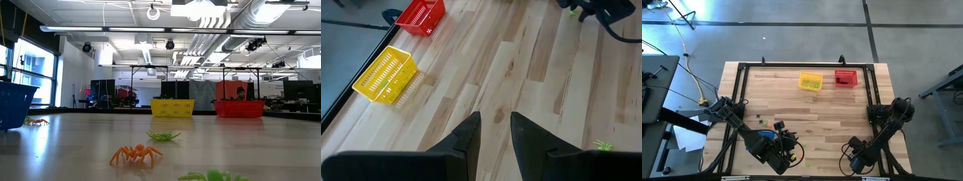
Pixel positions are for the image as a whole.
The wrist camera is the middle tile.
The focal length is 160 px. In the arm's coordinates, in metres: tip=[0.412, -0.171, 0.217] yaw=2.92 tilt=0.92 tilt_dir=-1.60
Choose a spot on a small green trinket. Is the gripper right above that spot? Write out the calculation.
Small green trinket: at (603, 146)
Where the gripper would land: (519, 164)
Offset right in the image ≈ 0.142 m
Offset up in the image ≈ 0.021 m
Image right, in the arm's axes = (cos(yaw), sin(yaw)) = (cos(2.92), sin(2.92)) = (-0.976, 0.220)
Image up, in the arm's axes = (-sin(yaw), cos(yaw)) = (-0.220, -0.976)
Move = offset right × image right + offset up × image up = 0.142 × (-0.976, 0.220) + 0.021 × (-0.220, -0.976) = (-0.143, 0.011) m
New position = tip + move = (0.412, -0.171) + (-0.143, 0.011) = (0.269, -0.160) m
Length of the move = √((-0.143)² + 0.011²) = 0.143 m
Lined up (within 0.02 m)? 0.143 ≥ 0.02, so no
